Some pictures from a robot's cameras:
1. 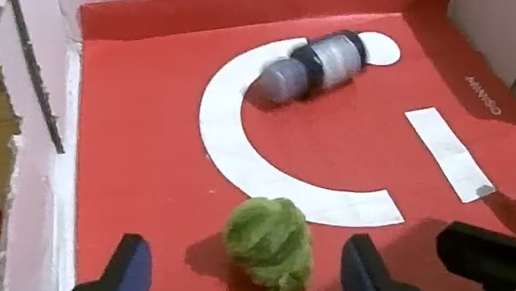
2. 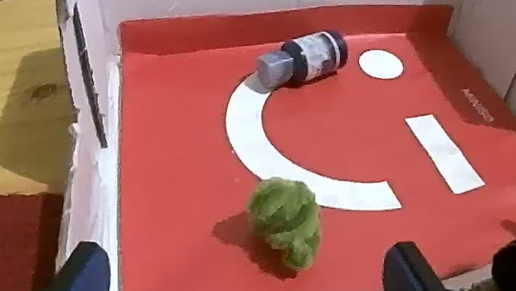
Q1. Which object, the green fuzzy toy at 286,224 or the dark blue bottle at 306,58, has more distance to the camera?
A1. It's the dark blue bottle.

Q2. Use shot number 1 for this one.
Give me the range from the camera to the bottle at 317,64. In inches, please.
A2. 8.2 inches.

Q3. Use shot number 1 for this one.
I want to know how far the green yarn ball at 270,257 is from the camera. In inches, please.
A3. It's about 5.1 inches away.

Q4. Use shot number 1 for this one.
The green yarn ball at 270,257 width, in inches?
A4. roughly 1.3 inches

